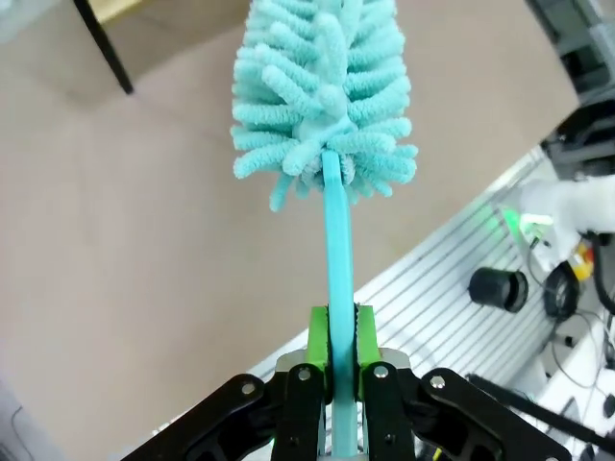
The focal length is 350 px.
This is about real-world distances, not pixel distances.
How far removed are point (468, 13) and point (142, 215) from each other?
2.106 ft

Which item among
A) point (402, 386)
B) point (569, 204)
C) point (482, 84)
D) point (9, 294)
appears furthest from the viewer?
point (569, 204)

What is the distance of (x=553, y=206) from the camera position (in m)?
0.614

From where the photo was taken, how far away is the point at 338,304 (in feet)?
0.406

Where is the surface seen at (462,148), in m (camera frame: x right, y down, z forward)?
(0.240, -0.135, 0.496)

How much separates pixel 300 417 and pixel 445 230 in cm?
63.2

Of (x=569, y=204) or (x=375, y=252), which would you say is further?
(x=569, y=204)

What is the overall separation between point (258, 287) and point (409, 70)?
38.3cm

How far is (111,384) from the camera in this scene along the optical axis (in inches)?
14.58

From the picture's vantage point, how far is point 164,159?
0.389 m

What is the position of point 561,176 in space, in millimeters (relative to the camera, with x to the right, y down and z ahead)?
(1531, -357, 1700)

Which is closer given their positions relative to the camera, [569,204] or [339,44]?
[339,44]

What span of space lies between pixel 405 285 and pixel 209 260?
381mm

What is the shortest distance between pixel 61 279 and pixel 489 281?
0.728 m

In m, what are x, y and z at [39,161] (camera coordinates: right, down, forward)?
(-0.343, -0.094, 0.344)

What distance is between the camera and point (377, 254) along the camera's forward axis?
0.458 meters

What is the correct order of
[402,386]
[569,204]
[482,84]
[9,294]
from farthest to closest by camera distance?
[569,204]
[482,84]
[9,294]
[402,386]

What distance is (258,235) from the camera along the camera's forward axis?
419mm

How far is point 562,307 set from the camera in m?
0.738

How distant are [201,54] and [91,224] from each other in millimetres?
255

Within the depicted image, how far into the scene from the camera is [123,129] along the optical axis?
374 mm

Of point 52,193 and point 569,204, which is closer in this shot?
point 52,193

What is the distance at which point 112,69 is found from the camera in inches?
14.39
